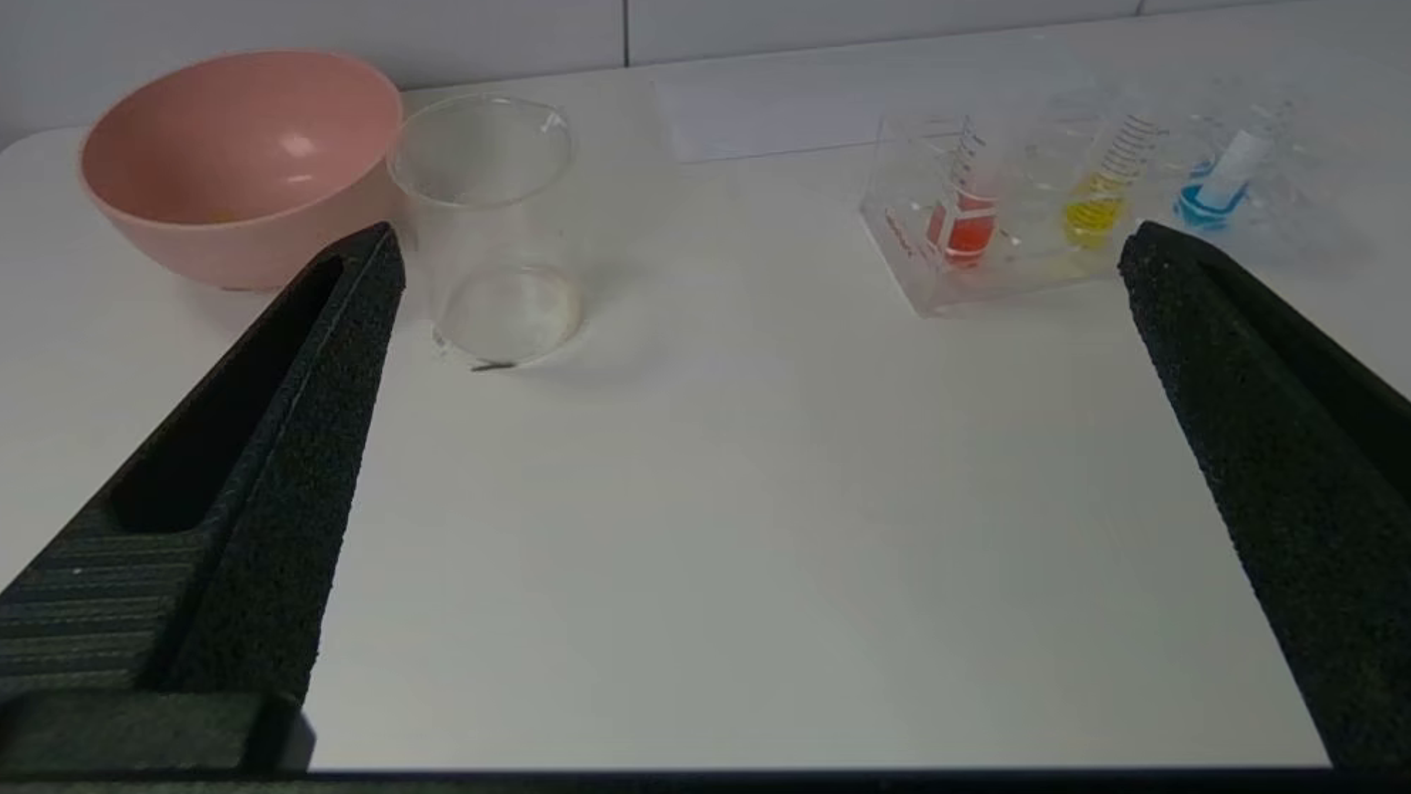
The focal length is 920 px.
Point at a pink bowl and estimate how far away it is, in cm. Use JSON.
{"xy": [232, 159], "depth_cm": 49.0}
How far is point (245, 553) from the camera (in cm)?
7.5
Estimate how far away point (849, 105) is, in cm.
56.8
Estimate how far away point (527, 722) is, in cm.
32.4
